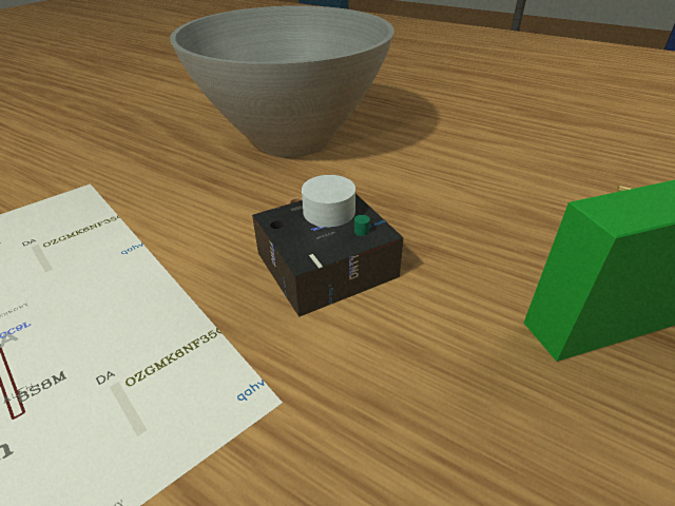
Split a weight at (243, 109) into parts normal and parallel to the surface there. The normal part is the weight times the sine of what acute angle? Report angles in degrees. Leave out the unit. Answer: 29
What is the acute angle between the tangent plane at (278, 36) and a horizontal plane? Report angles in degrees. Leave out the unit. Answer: 66
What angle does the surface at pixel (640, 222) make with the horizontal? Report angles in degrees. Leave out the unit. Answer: 0
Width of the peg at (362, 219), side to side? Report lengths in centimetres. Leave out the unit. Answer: 1
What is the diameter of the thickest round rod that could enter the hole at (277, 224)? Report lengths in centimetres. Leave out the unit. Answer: 1
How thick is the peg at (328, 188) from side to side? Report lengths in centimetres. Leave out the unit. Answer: 4
